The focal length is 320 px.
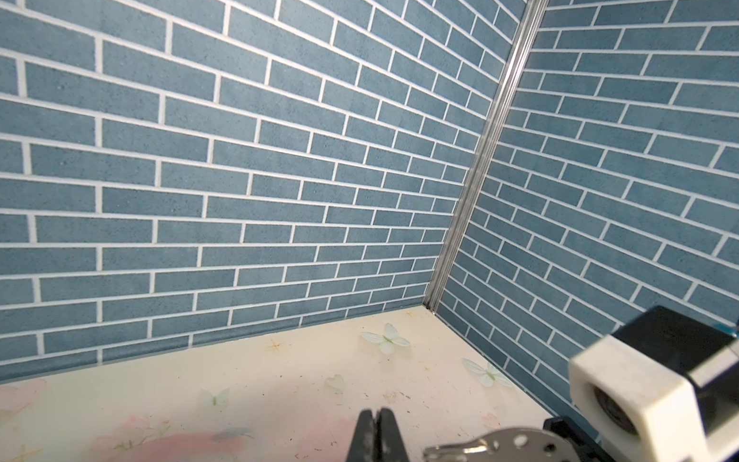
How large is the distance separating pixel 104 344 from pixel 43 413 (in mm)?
110

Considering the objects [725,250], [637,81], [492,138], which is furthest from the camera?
[492,138]

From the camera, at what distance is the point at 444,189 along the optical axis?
83.2cm

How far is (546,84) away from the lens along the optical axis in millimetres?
732

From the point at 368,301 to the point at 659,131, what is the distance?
0.676 meters

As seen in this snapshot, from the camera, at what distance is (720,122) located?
51.5 centimetres

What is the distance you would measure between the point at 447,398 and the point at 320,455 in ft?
0.912

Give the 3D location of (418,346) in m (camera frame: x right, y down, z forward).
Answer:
(0.114, 0.251, 0.735)

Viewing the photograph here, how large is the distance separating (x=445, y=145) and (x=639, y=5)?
41.9 cm

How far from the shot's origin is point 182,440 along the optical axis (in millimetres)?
414

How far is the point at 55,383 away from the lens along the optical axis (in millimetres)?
435

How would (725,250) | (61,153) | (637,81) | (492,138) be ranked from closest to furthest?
(61,153) < (725,250) < (637,81) < (492,138)

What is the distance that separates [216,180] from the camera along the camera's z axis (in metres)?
0.500

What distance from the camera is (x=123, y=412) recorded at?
1.395ft

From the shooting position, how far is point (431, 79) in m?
0.668

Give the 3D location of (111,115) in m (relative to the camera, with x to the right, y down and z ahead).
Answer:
(-0.318, -0.133, 0.403)

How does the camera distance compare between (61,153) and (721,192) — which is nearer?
(61,153)

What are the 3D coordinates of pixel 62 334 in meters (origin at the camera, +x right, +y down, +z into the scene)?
(-0.437, 0.136, 0.459)

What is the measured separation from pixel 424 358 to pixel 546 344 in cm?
28.6

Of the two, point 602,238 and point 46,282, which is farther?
point 602,238

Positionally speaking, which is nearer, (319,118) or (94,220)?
(94,220)

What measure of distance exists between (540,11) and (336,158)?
1.918 ft

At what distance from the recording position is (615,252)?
2.040 ft
